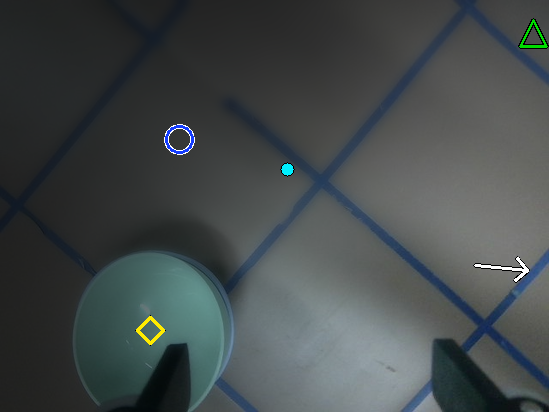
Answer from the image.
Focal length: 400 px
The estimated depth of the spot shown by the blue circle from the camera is 426 millimeters.
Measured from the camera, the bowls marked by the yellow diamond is 422 millimeters away.
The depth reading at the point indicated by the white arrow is 421 millimeters.
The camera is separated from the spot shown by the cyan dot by 425 millimeters.
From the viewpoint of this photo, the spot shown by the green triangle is 403 millimeters away.
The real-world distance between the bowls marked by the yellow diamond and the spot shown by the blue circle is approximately 204 millimeters.
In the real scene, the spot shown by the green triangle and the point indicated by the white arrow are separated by 244 millimeters, point to point.
